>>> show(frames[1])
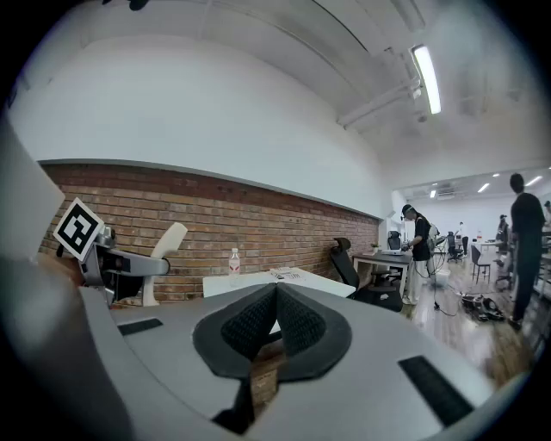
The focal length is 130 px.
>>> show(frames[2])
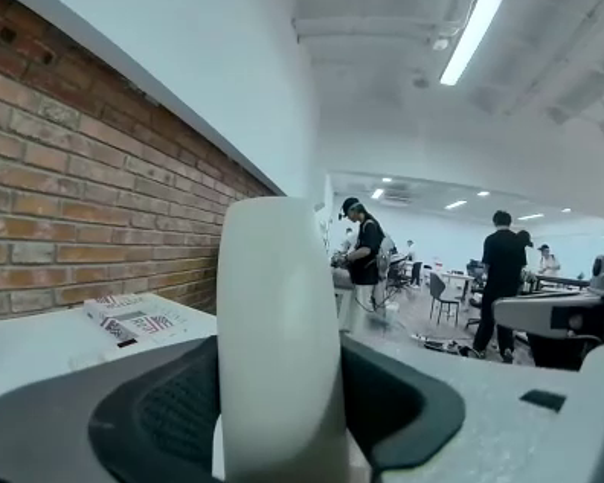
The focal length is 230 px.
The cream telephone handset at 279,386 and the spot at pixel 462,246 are 573 centimeters apart.
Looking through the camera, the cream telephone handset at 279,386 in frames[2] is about 7 centimeters away.
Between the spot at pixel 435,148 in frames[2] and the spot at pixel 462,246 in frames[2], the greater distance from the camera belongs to the spot at pixel 462,246 in frames[2].
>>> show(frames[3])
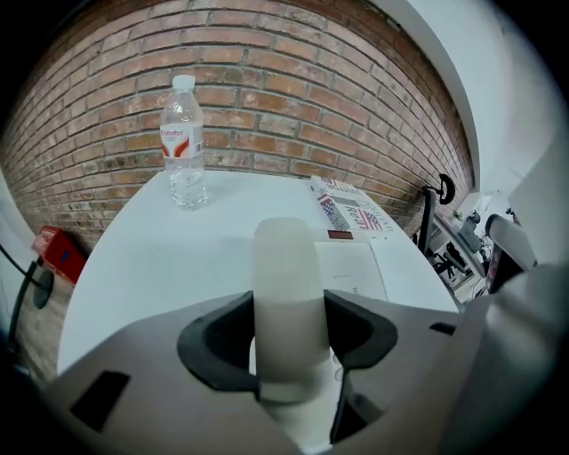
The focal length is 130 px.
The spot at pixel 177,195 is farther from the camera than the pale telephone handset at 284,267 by 10 centimeters.
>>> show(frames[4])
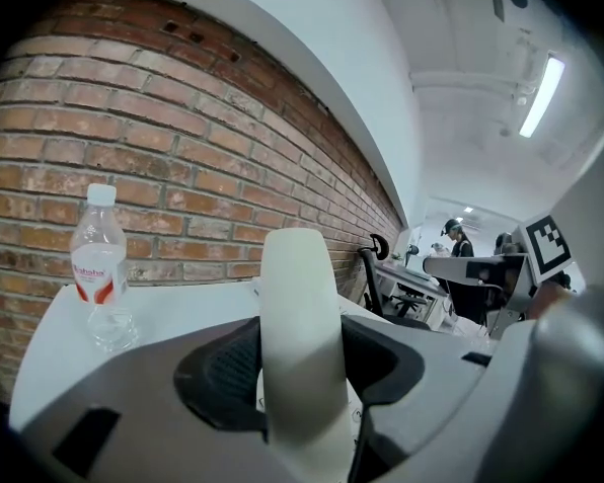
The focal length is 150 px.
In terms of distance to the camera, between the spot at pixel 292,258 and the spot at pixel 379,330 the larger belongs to the spot at pixel 292,258.
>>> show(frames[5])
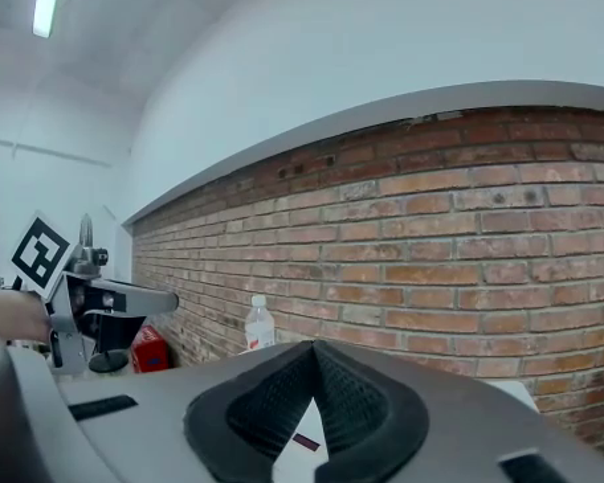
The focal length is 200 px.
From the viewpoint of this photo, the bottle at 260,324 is 44 centimeters away.
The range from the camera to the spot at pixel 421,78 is 33 centimeters.
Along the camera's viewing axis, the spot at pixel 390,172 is 50 centimeters out.
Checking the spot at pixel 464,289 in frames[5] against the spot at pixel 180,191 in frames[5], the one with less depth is the spot at pixel 464,289 in frames[5].
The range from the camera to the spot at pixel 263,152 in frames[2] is 134 centimeters.
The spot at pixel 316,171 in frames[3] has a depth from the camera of 47 centimeters.
